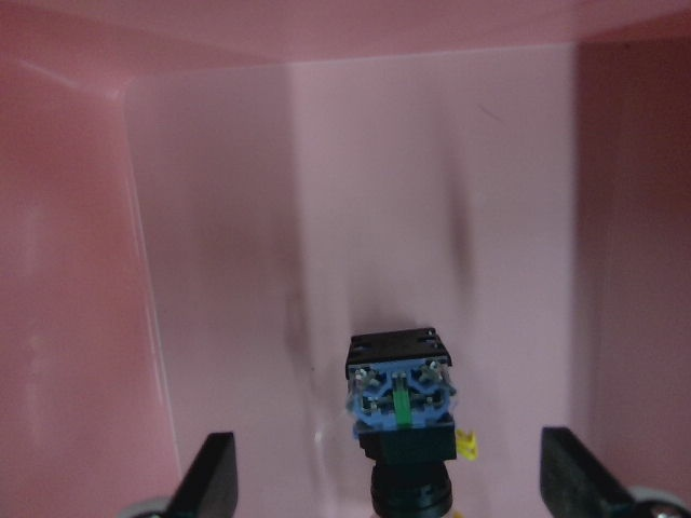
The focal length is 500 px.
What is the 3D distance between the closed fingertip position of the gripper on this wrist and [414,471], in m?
0.02

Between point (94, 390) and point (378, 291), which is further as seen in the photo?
point (378, 291)

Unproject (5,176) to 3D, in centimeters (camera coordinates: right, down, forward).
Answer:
(-8.2, -2.0, 12.1)

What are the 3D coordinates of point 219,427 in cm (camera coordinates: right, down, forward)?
(-5.0, 6.6, 19.9)

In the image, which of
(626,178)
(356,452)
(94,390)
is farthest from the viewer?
(356,452)

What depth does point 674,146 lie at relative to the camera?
0.566ft

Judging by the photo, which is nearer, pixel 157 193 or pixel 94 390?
pixel 94 390

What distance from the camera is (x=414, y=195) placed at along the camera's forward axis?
0.18 m

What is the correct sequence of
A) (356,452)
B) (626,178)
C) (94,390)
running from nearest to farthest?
(94,390) → (626,178) → (356,452)

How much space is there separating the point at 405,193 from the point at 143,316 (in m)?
0.11

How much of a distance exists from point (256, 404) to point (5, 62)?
0.450ft

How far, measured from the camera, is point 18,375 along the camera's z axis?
4.80 inches

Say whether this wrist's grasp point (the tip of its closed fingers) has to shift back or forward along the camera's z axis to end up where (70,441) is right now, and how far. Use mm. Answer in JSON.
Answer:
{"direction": "back", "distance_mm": 20}

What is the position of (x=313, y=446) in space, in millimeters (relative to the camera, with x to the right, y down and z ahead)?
(-13, 74, 200)

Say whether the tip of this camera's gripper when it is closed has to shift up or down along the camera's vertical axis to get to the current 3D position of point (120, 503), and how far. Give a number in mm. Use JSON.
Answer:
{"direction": "down", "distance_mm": 22}

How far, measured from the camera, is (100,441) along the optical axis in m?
0.15

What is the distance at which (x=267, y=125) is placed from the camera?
174 mm

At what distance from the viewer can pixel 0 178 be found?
0.391 feet

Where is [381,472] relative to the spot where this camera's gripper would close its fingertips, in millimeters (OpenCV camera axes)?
(0, 15, 11)

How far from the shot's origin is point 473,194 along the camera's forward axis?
0.583 ft

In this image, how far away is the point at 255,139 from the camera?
17.5cm

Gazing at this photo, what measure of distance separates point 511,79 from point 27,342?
6.48 inches

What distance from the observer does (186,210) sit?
7.10 inches

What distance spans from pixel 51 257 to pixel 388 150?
4.30 inches

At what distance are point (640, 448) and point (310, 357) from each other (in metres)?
0.14

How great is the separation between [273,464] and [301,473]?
0.01 meters

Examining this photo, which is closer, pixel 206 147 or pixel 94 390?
pixel 94 390
